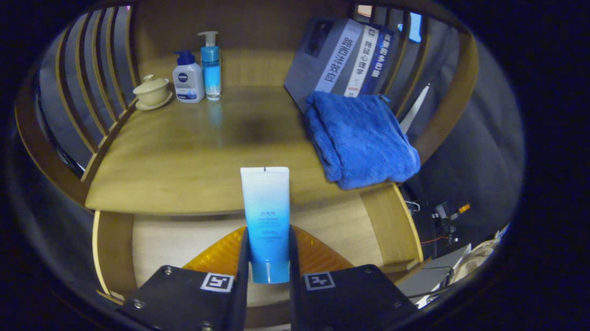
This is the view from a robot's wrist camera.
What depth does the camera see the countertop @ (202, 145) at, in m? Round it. Its depth is about 0.26 m.
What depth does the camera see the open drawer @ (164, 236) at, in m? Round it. Its depth is about 0.26 m.
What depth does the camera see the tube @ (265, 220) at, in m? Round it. Its depth is about 0.13 m.
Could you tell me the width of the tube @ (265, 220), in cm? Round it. Somewhere near 3 cm.
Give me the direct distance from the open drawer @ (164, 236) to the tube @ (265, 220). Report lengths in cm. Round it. I get 26 cm.
